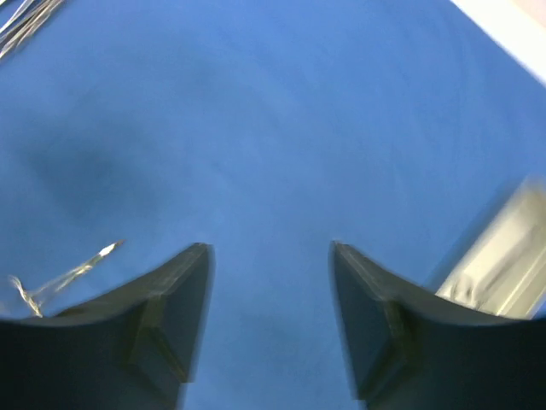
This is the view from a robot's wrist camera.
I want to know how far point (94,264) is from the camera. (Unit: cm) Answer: 30.3 cm
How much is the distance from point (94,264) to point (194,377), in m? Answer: 0.138 m
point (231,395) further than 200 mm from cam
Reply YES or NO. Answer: YES
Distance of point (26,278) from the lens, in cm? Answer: 29.4 cm
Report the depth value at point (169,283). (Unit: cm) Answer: 10.0 cm
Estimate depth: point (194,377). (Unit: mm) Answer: 307 mm
